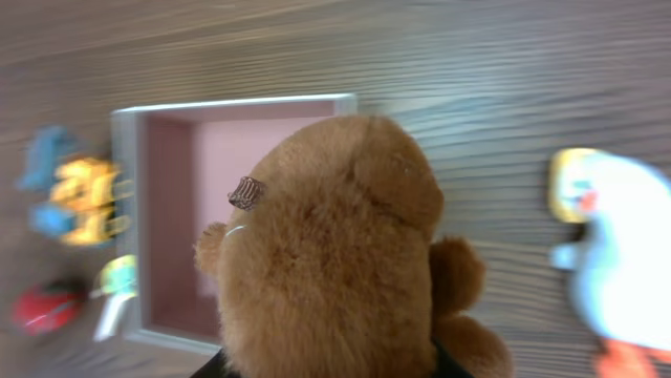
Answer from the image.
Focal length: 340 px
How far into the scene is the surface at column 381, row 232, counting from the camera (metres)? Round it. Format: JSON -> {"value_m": 0.07}
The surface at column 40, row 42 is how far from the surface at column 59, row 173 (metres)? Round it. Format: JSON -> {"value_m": 0.21}
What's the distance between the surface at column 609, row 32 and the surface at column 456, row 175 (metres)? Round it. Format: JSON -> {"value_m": 0.15}
